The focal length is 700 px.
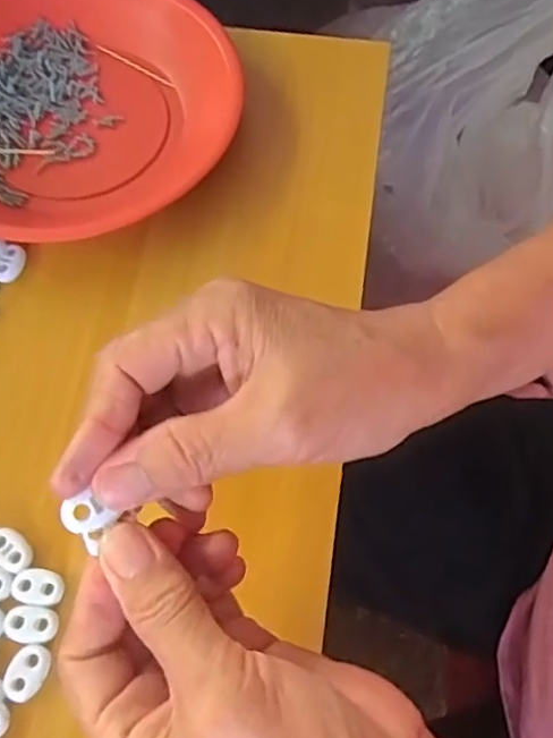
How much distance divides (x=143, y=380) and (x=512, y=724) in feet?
0.99

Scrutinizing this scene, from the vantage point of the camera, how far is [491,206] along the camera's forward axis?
24.86 inches

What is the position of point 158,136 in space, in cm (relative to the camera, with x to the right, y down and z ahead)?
(-6.9, -13.6, 41.2)

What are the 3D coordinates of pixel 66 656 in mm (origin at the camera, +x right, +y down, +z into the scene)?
(-69, 94, 227)

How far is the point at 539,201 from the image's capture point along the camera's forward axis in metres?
0.58

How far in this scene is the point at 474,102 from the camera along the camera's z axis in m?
0.58

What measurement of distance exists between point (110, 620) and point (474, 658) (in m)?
0.34

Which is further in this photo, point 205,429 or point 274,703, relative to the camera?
point 205,429

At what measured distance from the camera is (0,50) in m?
0.43

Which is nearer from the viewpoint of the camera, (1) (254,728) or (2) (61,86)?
(1) (254,728)

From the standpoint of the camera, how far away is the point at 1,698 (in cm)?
28.5

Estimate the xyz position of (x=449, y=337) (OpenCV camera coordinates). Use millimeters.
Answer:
(60, -11, 245)

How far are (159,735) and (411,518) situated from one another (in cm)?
23.3

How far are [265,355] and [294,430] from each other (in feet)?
0.08

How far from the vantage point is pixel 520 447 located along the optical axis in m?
0.40

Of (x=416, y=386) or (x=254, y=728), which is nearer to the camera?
(x=254, y=728)

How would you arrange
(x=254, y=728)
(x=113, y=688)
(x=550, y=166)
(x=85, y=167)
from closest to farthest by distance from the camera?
(x=254, y=728) < (x=113, y=688) < (x=85, y=167) < (x=550, y=166)

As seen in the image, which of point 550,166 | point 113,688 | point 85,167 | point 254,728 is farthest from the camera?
point 550,166

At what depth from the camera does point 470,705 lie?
46.6cm

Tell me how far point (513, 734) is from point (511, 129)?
0.45 metres

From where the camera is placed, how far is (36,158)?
404 mm

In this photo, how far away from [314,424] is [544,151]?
0.43 m

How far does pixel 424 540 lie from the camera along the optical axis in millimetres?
414
